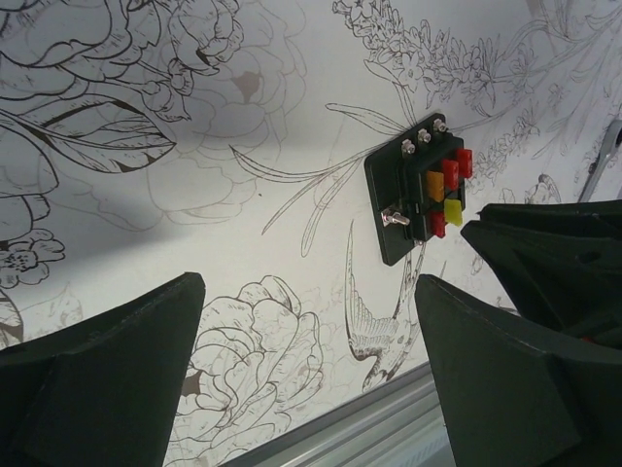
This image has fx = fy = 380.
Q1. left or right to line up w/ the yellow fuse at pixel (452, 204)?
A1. Right

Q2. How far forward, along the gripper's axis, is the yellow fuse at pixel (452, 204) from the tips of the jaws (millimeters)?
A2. 91 mm

